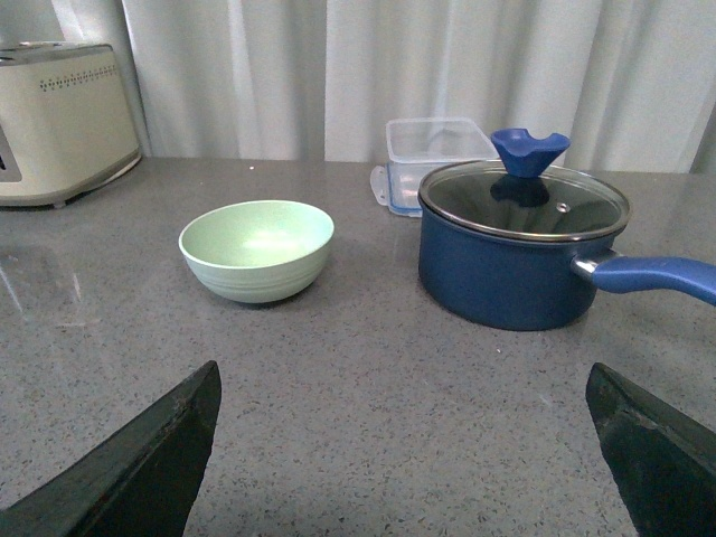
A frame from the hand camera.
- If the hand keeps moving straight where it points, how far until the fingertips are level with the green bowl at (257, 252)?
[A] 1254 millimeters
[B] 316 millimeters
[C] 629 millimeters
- [B]
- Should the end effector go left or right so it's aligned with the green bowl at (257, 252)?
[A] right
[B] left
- [B]
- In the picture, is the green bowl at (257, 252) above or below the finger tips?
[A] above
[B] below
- [A]
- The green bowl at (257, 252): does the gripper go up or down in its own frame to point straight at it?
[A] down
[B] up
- [A]
